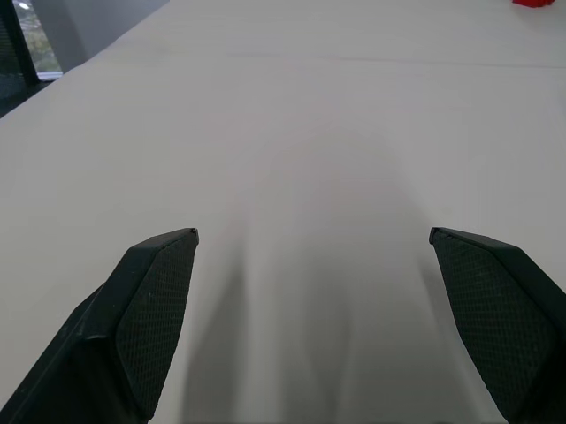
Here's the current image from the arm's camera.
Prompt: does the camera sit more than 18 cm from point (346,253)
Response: no

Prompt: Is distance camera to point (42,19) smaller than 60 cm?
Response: no

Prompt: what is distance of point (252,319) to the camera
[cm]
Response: approximately 12.2 cm

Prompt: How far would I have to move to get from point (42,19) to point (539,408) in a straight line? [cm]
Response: approximately 122.8 cm

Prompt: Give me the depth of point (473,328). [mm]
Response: approximately 80 mm

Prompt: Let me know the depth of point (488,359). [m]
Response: approximately 0.074 m

